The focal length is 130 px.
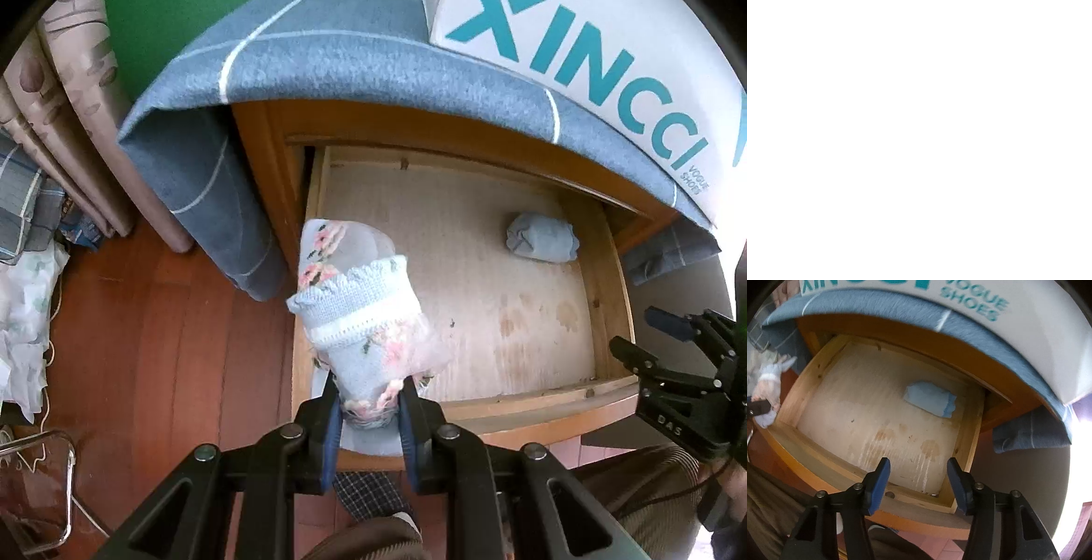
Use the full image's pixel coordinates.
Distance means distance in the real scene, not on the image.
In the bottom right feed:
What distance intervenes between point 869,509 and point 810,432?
243mm

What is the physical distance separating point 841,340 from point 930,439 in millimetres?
314

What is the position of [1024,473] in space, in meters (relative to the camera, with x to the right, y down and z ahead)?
(0.195, 0.087, 0.176)

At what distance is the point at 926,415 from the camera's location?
0.263 metres

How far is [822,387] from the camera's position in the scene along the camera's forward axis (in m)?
0.232

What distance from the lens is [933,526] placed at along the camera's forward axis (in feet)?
0.325

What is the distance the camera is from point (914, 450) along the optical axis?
0.239 metres

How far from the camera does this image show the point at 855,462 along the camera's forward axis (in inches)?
8.34

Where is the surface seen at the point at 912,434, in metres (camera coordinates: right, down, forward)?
(-0.011, 0.015, 0.247)

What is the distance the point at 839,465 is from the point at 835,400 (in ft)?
0.488

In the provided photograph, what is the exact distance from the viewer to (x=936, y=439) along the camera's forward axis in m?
0.253

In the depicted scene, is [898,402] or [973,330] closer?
[973,330]

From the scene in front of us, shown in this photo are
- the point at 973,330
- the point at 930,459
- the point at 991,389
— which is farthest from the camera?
the point at 930,459

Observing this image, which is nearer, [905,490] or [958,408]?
[905,490]

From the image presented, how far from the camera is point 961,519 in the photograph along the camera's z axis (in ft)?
0.445

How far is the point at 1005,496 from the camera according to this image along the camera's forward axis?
0.215ft

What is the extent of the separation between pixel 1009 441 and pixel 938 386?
190 millimetres
